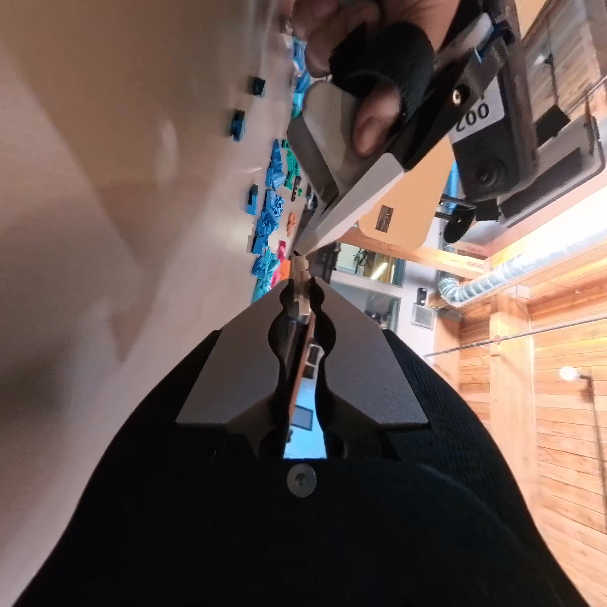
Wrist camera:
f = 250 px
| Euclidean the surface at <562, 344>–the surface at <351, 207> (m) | 3.66 |
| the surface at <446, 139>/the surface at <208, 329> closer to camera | surface at <208, 329> |
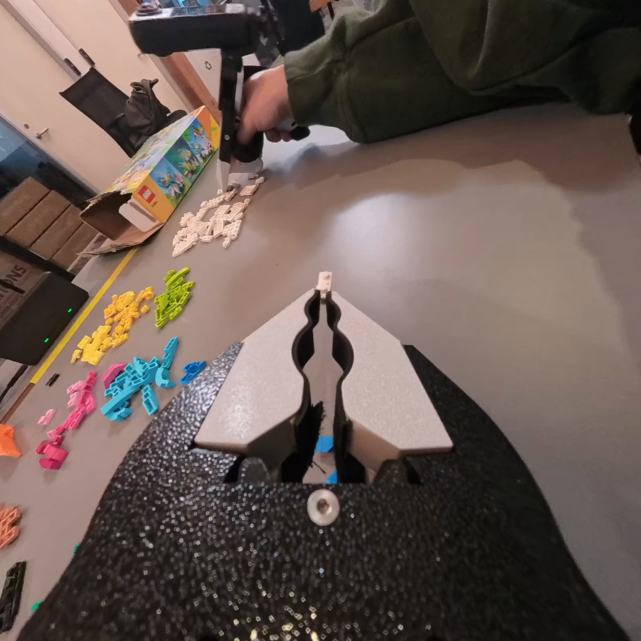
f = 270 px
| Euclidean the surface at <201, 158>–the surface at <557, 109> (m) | 0.54 |
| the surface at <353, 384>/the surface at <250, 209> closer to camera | surface at <353, 384> |
